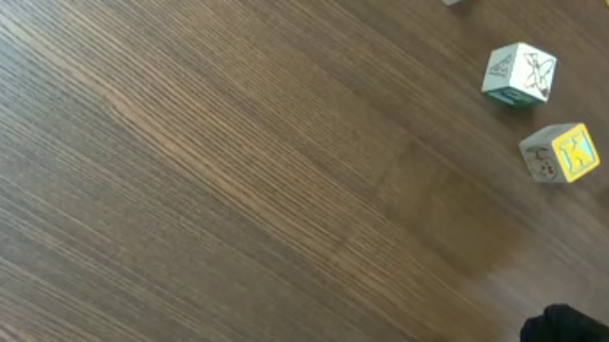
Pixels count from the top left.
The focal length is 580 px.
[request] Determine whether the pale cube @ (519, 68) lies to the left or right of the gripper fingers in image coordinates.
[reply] right
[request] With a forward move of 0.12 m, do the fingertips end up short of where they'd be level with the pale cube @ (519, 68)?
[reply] yep
